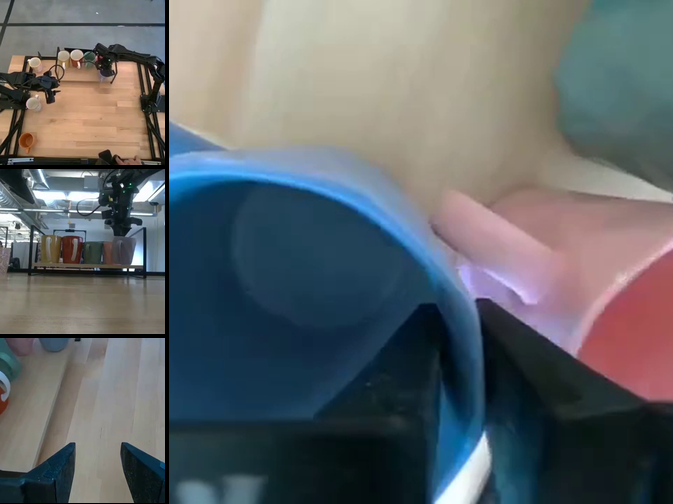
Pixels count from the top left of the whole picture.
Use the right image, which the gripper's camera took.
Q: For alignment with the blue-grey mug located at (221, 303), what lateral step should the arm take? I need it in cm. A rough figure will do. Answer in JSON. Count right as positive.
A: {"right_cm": -7}
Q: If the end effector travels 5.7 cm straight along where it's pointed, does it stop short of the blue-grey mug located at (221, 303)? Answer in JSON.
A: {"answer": false}
